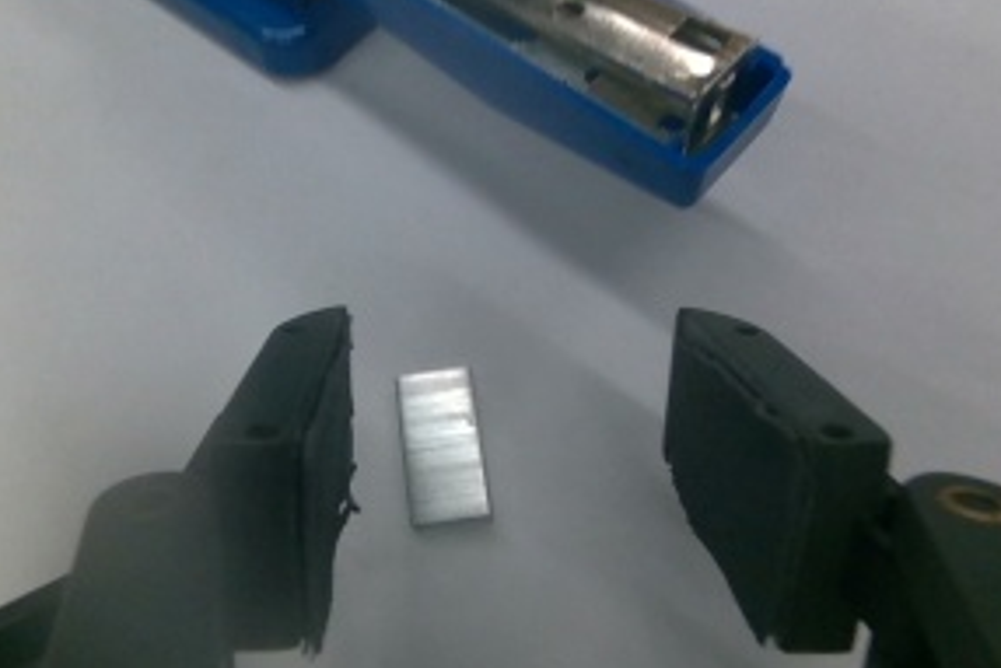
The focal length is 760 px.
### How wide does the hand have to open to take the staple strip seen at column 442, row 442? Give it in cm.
1.2cm

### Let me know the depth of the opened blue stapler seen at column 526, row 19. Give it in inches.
4.5in

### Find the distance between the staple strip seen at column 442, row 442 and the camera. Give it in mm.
122mm

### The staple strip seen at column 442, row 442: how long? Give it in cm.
2.4cm

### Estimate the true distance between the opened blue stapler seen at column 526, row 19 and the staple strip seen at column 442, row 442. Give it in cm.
6.7cm

